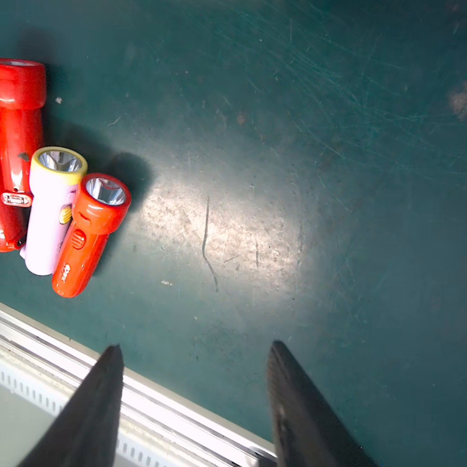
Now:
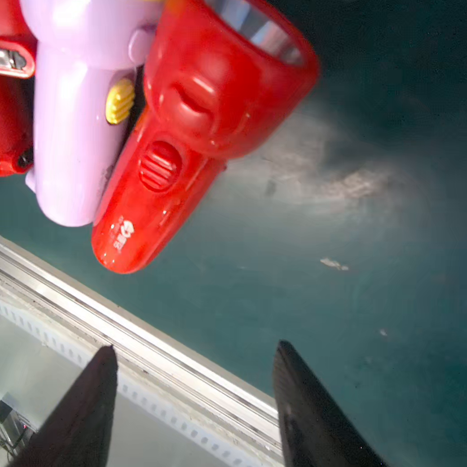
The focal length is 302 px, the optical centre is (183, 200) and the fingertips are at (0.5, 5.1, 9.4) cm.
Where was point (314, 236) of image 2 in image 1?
[156, 269]
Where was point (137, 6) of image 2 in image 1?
[70, 186]
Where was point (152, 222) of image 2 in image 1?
[78, 265]
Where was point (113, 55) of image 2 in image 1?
[62, 200]
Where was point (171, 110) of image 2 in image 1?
[80, 220]
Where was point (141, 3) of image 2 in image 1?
[71, 186]
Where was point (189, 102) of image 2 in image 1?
[85, 218]
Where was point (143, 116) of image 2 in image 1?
[73, 221]
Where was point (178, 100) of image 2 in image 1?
[81, 217]
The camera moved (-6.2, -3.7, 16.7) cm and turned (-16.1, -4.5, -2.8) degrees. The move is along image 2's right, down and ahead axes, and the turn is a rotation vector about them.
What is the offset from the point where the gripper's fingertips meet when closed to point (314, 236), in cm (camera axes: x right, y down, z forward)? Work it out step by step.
Same point in image 1: (156, 269)
Lens distortion: small
Without the rotation = (156, 269) rotated by (16.1, 4.5, 2.8) degrees = (179, 182)
Disparity in x = 179 - 314 = -135 px
Pixels from centre = 179 - 183 = -4 px
Depth = (focal length · move right - pixels from centre · move ahead) / disparity = (302 · (-6.2) - (-4) · 16.7) / (-135) = (-1872.4 - (-66.8)) / (-135) = -1805.6 / (-135) = 13.4 cm
Right of the camera = (x - centre x) · depth / focal length = (314 - 183) · 13.4 / 302 = 5.8 cm
Down from the camera = (y - centre y) · depth / focal length = (236 - 200) · 13.4 / 302 = 1.6 cm
From the fingertips = (right, down, depth) - fingertips = (5.8, 1.6, 13.4) - (0.5, 5.1, 9.4) = (5.3, -3.5, 4.0) cm
Between the fingers? no
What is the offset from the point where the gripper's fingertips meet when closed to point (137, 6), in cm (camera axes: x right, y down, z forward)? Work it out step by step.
Same point in image 1: (70, 186)
Lens distortion: small, but non-square pixels can throw off triangulation
Estimated depth ≈ 8.4 cm
Right of the camera ≈ -1.3 cm
Down from the camera ≈ -5.0 cm
From the fingertips = (right, down, depth) - fingertips = (-1.3, -5.0, 8.4) - (0.5, 5.1, 9.4) = (-1.8, -10.1, -1.0) cm
Between the fingers? no
